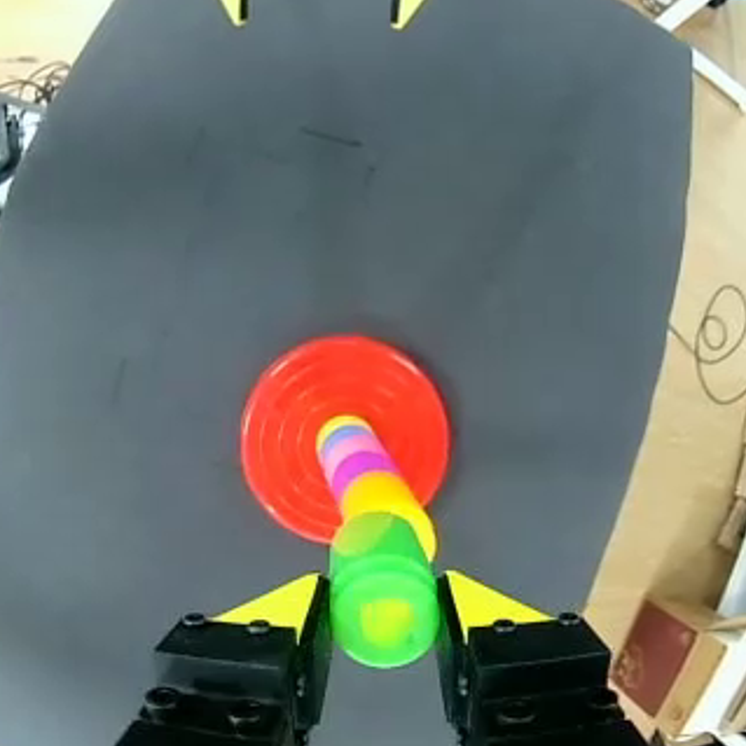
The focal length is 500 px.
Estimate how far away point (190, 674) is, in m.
0.08
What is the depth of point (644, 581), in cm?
132.4
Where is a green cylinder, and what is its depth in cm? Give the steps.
Location: (384, 597)
Endpoints: (330, 590), (436, 590)
Apparent size = 436 - 330 = 106 px
True size ~ 2.7 cm
Depth = focal length * true size / apparent size = 500 * 2.7 / 106 = 12.7 cm
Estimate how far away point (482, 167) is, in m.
0.42
